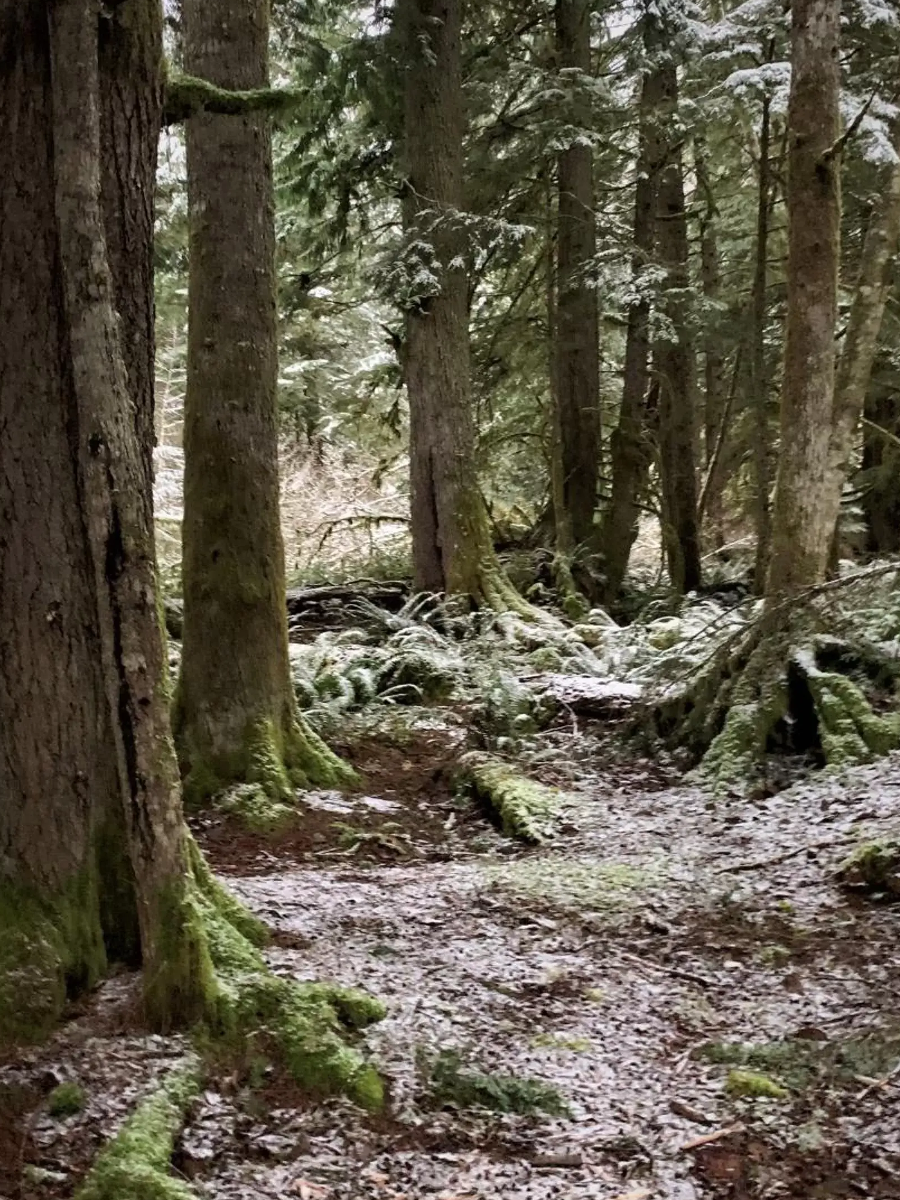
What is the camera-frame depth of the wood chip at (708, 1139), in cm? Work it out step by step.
Opposite edges: (681, 1150), (743, 1125)
Real span across the view ~ 19.6 cm
Span in the image = sqrt((743 - 681)**2 + (1150 - 1125)**2) = 67 px
Focal length ~ 1070 px
Distance = focal length * real span / span in the image = 1070 * 19.6 / 67 = 313.0 cm
